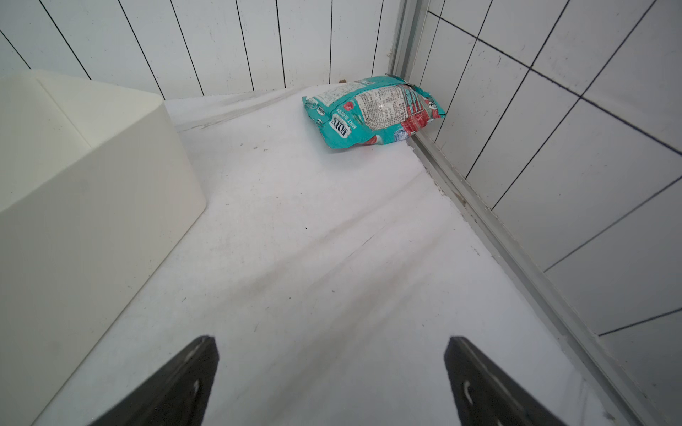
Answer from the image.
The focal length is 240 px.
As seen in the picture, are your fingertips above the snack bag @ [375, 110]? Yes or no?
no
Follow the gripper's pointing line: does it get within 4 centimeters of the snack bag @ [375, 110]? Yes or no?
no
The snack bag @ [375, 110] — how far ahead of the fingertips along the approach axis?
about 24.5 centimeters
